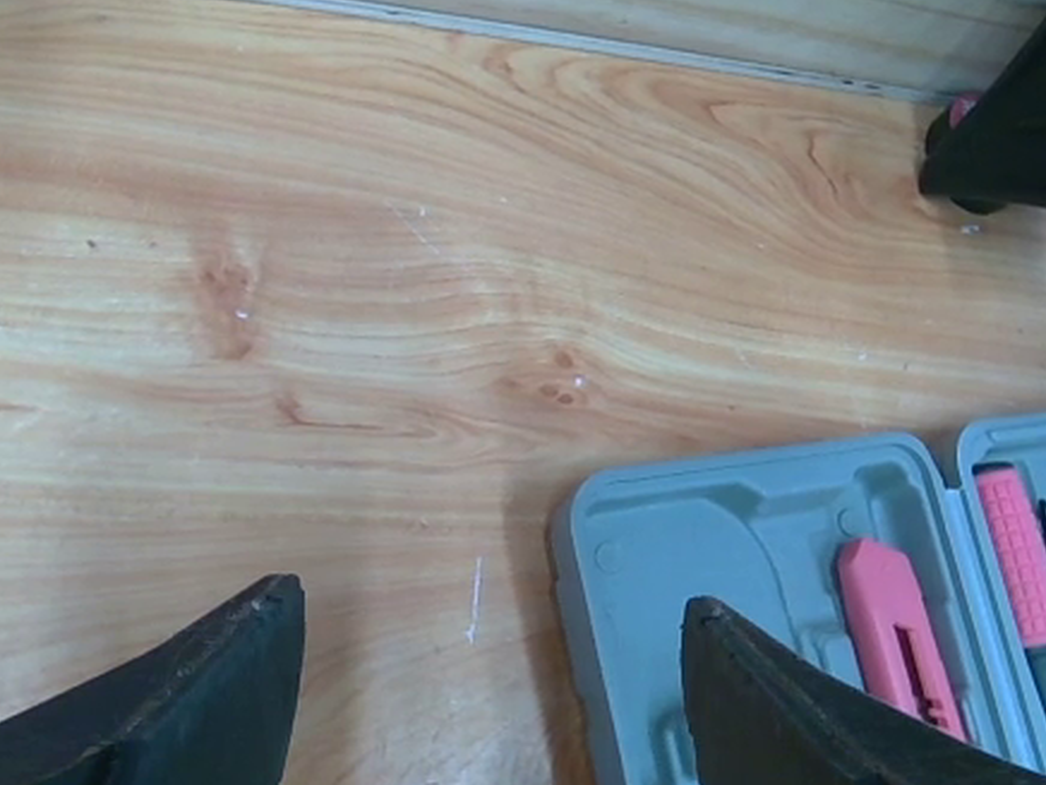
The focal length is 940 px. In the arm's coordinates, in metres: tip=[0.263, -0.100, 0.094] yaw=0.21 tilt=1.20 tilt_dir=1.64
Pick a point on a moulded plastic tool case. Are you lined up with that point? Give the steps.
Moulded plastic tool case: pixel (749, 531)
Spot straight below the gripper: (370, 667)
Error right in the picture ≈ 0.105 m
Error up in the picture ≈ 0.045 m
Picture right, in the arm's axes = (cos(yaw), sin(yaw)) = (cos(0.21), sin(0.21)) = (0.978, 0.208)
Picture up, in the arm's axes = (-sin(yaw), cos(yaw)) = (-0.208, 0.978)
Move = error right * picture right + error up * picture up = 0.105 * (0.978, 0.208) + 0.045 * (-0.208, 0.978) = (0.093, 0.066) m
Target = tip + move = (0.263, -0.100) + (0.093, 0.066) = (0.356, -0.034) m
Distance to move = sqrt(0.093^2 + 0.066^2) = 0.114 m
Lined up (within 0.02 m)? 0.114 >= 0.02, so no
